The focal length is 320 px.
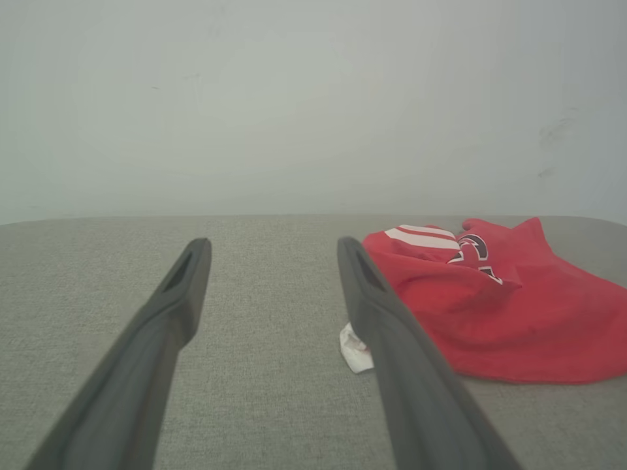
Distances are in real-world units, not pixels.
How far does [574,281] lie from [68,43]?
749 millimetres

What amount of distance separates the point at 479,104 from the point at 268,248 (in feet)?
1.84

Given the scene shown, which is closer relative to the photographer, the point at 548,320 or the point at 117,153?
the point at 548,320

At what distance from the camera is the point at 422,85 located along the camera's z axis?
622mm

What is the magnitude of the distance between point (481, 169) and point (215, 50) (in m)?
0.61

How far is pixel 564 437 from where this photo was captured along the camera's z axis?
220mm

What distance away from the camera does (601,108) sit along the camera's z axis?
72.6 centimetres

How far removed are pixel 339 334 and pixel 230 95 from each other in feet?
1.56

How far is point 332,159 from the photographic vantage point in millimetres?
655

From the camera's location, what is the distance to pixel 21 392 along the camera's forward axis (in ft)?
0.64

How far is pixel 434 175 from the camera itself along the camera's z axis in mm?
721

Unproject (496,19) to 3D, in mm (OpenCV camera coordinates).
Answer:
(338, -399, 590)

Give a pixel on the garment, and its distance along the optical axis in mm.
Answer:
(522,313), 266 mm

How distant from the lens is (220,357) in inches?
9.38

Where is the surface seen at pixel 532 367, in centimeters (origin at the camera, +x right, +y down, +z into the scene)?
(16.6, 10.1, 25.3)

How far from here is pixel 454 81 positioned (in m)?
0.63

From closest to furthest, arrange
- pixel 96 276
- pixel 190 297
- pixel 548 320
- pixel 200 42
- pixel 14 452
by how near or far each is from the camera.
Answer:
pixel 190 297
pixel 14 452
pixel 548 320
pixel 96 276
pixel 200 42

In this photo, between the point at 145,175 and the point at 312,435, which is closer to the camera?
the point at 312,435
